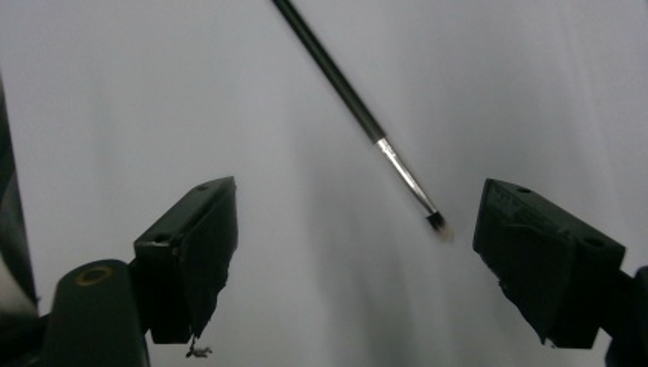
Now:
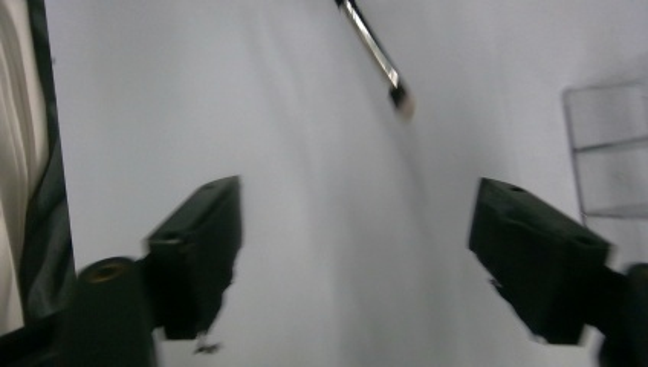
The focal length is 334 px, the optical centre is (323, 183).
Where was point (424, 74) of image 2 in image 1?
out of view
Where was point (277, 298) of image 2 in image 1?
[245, 178]
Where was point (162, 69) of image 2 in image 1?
out of view
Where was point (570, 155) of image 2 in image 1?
out of view
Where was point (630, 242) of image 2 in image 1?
out of view
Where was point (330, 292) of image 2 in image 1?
[311, 166]
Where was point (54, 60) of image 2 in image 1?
out of view
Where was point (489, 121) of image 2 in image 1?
out of view
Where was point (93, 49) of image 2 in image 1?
out of view
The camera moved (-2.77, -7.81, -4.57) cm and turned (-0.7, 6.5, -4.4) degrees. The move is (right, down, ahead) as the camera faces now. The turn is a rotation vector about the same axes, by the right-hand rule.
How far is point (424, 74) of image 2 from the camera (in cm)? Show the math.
Same point in image 1: out of view, so can't triangulate
Estimated depth ≈ 21.3 cm
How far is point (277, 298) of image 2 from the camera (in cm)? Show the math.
Same point in image 1: (245, 178)
Lens distortion: small
Without the rotation = (245, 178) rotated by (0.7, -6.5, 4.4) degrees = (205, 166)
Shift in y = 166 - 298 = -132 px
Pixels from centre = 166 - 183 = -17 px
Depth = (focal length * move down - pixels from centre * move ahead) / shift = (334 * (-7.81) - (-17) * (-4.57)) / (-132) = (-2608.54 - 77.69) / (-132) = -2686.23 / (-132) = 20.4 cm
